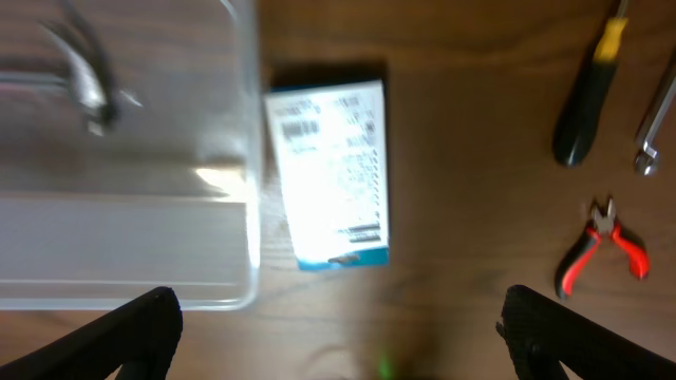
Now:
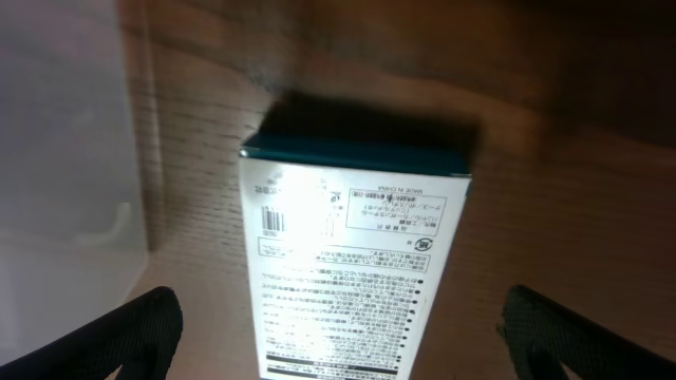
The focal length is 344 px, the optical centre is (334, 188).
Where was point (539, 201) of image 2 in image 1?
[430, 97]
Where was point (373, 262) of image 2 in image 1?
[346, 145]
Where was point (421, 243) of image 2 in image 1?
[369, 127]
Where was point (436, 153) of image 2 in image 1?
[366, 79]
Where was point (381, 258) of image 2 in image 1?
[350, 141]
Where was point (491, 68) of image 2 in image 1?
[381, 29]
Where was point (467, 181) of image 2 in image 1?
[380, 85]
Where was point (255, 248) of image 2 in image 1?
[280, 152]
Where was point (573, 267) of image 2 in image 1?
[464, 136]
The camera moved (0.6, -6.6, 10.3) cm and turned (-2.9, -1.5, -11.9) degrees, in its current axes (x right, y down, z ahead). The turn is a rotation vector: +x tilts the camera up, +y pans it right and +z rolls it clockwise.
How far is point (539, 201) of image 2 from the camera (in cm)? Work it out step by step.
Match in image 1: (430, 97)
Lens distortion: small
With the camera's turn undone = (430, 97) rotated by (2.9, 1.5, 11.9) degrees = (460, 101)
Shift in y = 101 − 201 = -100 px
Pixels from centre = 101 − 188 = -87 px
Depth = (focal length × move down − pixels from centre × move ahead) ÷ shift = (344 × (-6.6) − (-87) × 10.3) ÷ (-100) = (-2270.4 − (-896.1)) ÷ (-100) = -1374.3 ÷ (-100) = 13.7 cm
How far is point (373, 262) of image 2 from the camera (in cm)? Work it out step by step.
Match in image 1: (346, 145)
Lens distortion: small
With the camera's turn undone = (346, 145) rotated by (2.9, 1.5, 11.9) degrees = (366, 132)
Shift in y = 132 − 262 = -130 px
Pixels from centre = 132 − 188 = -56 px
Depth = (focal length × move down − pixels from centre × move ahead) ÷ shift = (344 × (-6.6) − (-56) × 10.3) ÷ (-130) = (-2270.4 − (-576.8)) ÷ (-130) = -1693.6 ÷ (-130) = 13.0 cm
